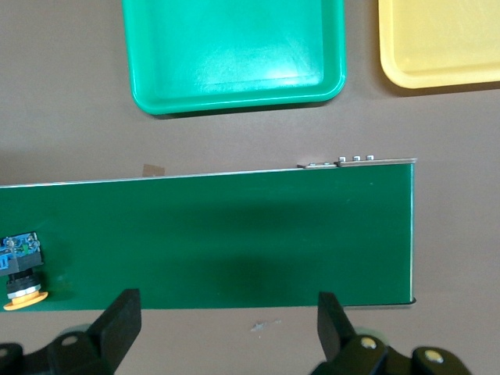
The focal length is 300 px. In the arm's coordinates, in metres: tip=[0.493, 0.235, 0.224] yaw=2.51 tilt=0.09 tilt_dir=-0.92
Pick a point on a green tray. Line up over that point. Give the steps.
Green tray: pixel (201, 55)
Where the gripper would land: (253, 231)
Gap right in the image ≈ -0.065 m
Gap up in the image ≈ 0.206 m
Image right, in the arm's axes = (cos(yaw), sin(yaw)) = (cos(2.51), sin(2.51)) = (-0.807, 0.590)
Image up, in the arm's axes = (-sin(yaw), cos(yaw)) = (-0.590, -0.807)
Move = gap right * image right + gap up * image up = -0.065 * (-0.807, 0.590) + 0.206 * (-0.590, -0.807) = (-0.069, -0.205) m
New position = tip + move = (0.493, 0.235) + (-0.069, -0.205) = (0.424, 0.030) m
Length of the move = sqrt((-0.069)^2 + (-0.205)^2) = 0.216 m
Lined up already (within 0.02 m)? 0.216 >= 0.02, so no
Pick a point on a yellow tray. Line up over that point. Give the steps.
Yellow tray: pixel (436, 42)
Where the gripper would land: (253, 231)
Gap right in the image ≈ 0.211 m
Gap up in the image ≈ 0.210 m
Image right, in the arm's axes = (cos(yaw), sin(yaw)) = (cos(2.51), sin(2.51)) = (-0.807, 0.590)
Image up, in the arm's axes = (-sin(yaw), cos(yaw)) = (-0.590, -0.807)
Move = gap right * image right + gap up * image up = 0.211 * (-0.807, 0.590) + 0.210 * (-0.590, -0.807) = (-0.294, -0.045) m
New position = tip + move = (0.493, 0.235) + (-0.294, -0.045) = (0.199, 0.190) m
Length of the move = sqrt((-0.294)^2 + (-0.045)^2) = 0.297 m
Lined up already (within 0.02 m)? 0.297 >= 0.02, so no
